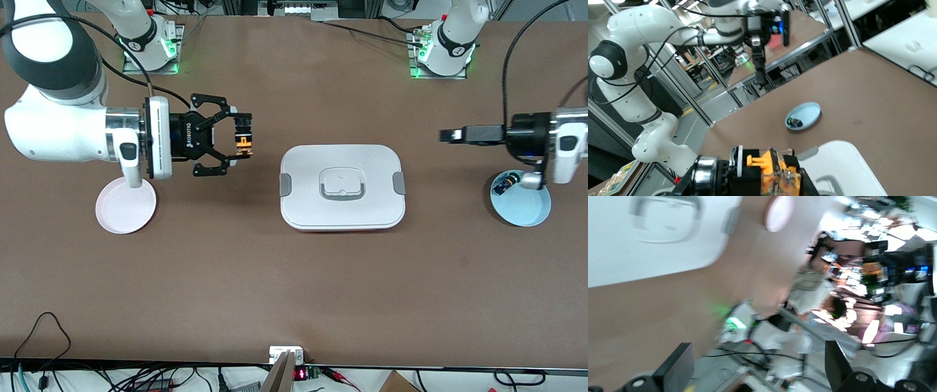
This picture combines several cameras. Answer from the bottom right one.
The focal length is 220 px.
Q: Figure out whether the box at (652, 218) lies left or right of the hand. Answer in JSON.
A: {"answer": "left"}
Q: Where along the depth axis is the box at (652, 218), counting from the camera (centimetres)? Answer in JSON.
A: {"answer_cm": 35.1}
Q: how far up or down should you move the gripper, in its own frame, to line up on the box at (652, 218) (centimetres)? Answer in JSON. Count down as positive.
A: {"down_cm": -11.3}
